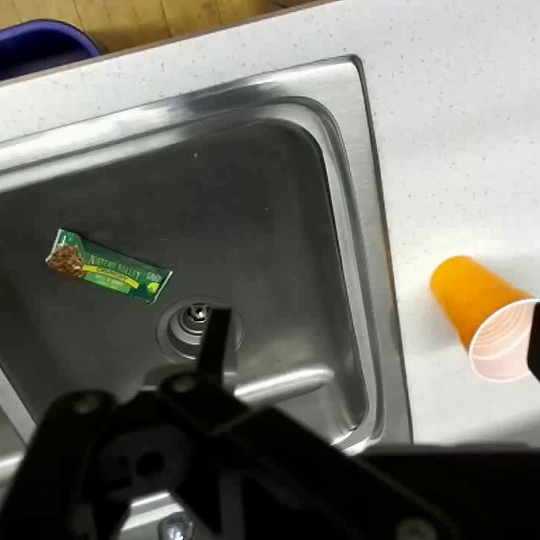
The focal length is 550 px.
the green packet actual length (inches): 5
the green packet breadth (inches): 2
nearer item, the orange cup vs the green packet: orange cup
